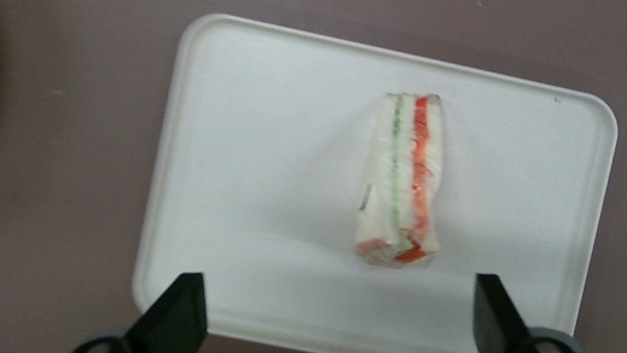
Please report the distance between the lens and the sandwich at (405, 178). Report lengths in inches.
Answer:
15.8 in
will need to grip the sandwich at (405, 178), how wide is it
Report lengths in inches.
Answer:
2.5 in
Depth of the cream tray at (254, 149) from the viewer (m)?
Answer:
0.396 m
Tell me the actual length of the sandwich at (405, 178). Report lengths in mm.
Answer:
147 mm
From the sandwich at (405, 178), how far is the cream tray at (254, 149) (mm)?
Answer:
130 mm
